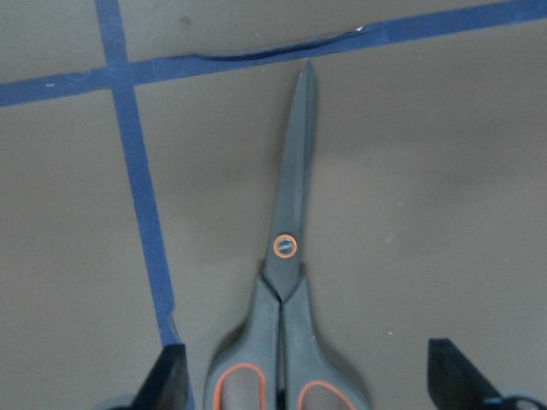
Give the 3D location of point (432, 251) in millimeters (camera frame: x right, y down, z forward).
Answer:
(74, 21, 185)

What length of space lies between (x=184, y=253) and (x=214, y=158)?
46 millimetres

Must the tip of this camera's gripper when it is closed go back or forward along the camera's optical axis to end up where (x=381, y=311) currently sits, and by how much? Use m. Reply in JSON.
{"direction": "forward", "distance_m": 0.027}

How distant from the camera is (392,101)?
178 millimetres

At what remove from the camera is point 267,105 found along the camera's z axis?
0.177m

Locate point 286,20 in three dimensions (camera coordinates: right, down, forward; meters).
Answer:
(0.005, -0.082, 0.174)

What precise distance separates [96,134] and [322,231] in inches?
4.38

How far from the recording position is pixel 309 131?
0.178 metres

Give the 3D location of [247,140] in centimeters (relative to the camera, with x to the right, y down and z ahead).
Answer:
(-1.2, -3.0, 17.9)

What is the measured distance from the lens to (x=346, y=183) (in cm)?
18.1

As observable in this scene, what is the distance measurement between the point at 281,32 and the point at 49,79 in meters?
0.104

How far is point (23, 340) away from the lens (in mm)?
187

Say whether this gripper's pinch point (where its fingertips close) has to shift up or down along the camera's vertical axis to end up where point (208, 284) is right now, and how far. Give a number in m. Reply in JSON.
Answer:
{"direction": "up", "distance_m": 0.021}

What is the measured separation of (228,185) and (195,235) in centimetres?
2.8

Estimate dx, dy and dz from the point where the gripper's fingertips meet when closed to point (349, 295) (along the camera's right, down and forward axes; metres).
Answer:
(0.023, -0.016, 0.026)

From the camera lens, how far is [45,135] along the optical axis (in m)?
0.177

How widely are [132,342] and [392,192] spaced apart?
0.461ft

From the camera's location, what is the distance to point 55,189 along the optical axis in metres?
0.180

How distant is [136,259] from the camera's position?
0.184 meters

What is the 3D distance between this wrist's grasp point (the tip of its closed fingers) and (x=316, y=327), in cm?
2.9

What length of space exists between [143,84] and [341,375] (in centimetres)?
16.1

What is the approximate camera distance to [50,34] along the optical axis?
0.173m
